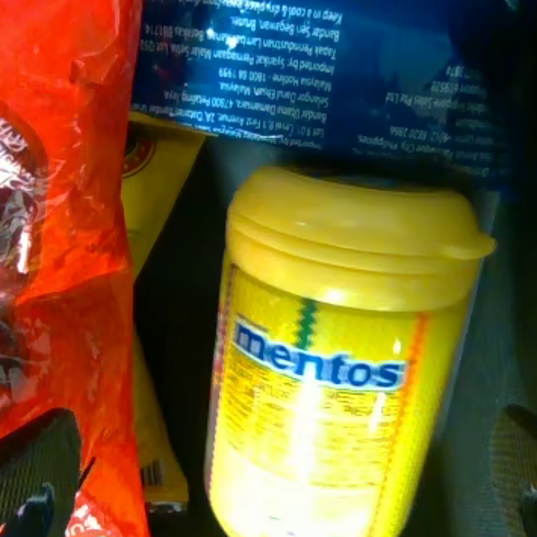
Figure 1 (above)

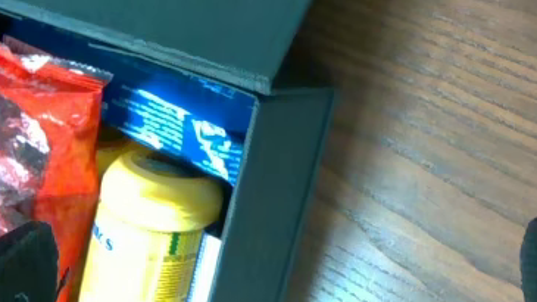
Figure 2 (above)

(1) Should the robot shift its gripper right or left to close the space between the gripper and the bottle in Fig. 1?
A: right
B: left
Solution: A
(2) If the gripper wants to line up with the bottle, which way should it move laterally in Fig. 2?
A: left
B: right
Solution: A
